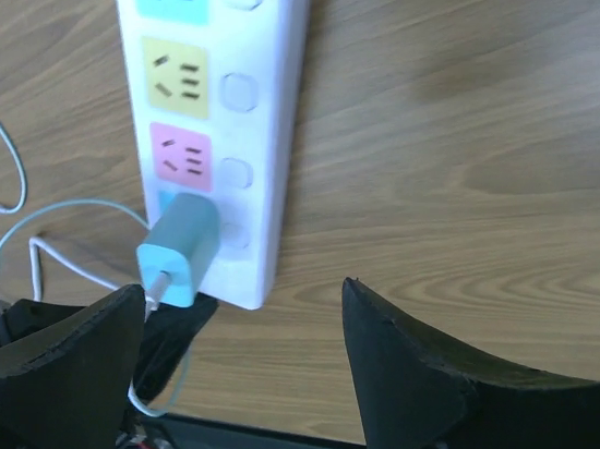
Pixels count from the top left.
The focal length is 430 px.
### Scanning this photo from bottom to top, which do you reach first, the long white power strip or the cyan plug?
the cyan plug

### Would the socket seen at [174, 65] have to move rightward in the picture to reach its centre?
yes

